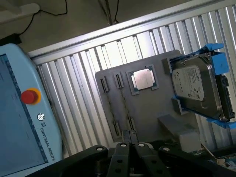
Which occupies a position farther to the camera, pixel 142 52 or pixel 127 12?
pixel 127 12

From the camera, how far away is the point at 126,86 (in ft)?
1.130

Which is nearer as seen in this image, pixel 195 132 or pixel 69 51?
pixel 195 132

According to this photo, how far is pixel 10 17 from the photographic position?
3.949 feet

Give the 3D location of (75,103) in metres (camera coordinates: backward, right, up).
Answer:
(-0.362, -0.105, -0.033)

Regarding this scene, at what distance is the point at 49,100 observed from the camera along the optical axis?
343 mm

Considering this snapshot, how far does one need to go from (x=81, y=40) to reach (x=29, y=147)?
27.9 centimetres

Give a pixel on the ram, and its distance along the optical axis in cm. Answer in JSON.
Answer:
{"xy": [124, 104], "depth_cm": 34.8}

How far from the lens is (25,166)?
337mm

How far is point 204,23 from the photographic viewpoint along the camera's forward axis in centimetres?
34.1

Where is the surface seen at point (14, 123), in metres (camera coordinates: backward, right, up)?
(-0.330, -0.238, -0.076)

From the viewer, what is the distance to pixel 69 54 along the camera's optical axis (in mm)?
352

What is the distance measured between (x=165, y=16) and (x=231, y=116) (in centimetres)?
26.4

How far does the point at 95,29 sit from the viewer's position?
3.880 feet

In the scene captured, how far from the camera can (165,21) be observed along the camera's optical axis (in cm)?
34.2

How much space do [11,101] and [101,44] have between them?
0.246 meters

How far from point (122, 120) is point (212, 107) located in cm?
19.4
